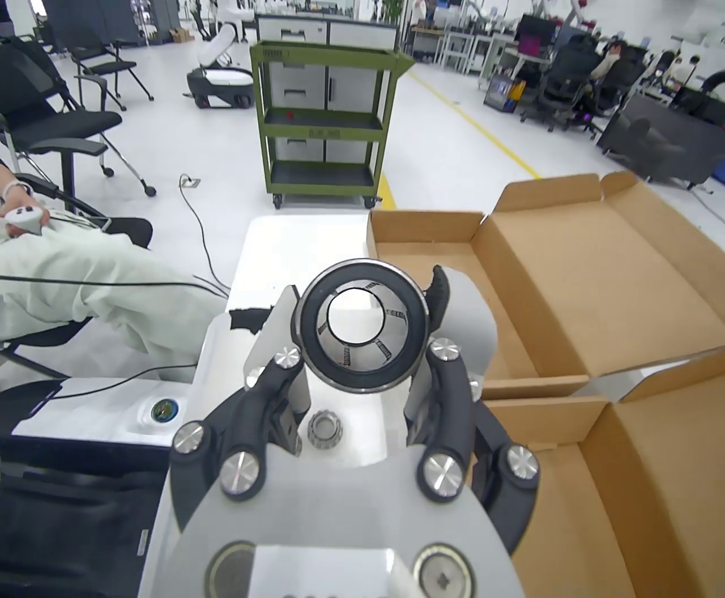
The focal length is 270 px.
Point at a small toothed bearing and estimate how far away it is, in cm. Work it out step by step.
Location: (325, 428)
Opposite edges: (307, 429), (342, 429)
Span in the image = 342 - 307 = 35 px
Actual span: about 3.8 cm
Distance = focal length * actual span / span in the image = 270 * 3.8 / 35 = 29.3 cm
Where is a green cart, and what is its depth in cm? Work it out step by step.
Location: (327, 124)
Opposite edges: (257, 123), (389, 123)
Span in the image = 389 - 257 = 132 px
Actual span: about 68.5 cm
Distance = focal length * actual span / span in the image = 270 * 68.5 / 132 = 140.1 cm
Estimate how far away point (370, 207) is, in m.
1.72
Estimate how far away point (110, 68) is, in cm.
270.7
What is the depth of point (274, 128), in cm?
136.4
